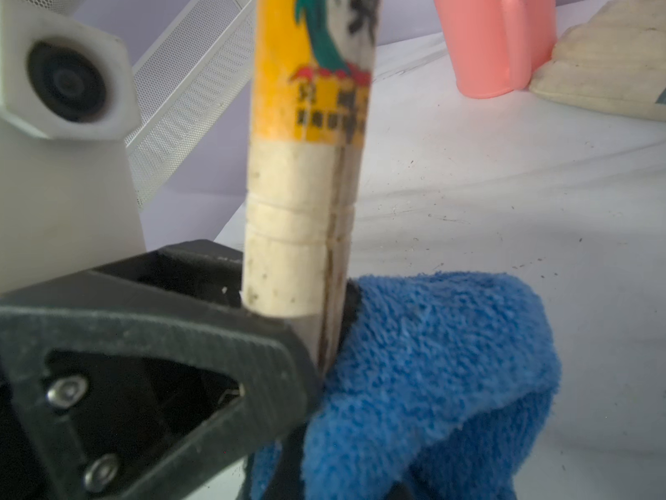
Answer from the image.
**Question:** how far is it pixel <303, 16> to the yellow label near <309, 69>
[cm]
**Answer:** 0.7 cm

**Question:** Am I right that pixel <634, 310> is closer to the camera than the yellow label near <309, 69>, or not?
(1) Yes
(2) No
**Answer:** (2)

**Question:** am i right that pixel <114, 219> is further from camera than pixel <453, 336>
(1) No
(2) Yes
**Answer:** (2)

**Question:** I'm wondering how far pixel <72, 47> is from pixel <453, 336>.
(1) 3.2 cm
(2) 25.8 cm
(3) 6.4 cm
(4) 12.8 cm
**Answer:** (4)

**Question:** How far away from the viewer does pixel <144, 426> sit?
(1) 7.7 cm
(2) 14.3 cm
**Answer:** (1)

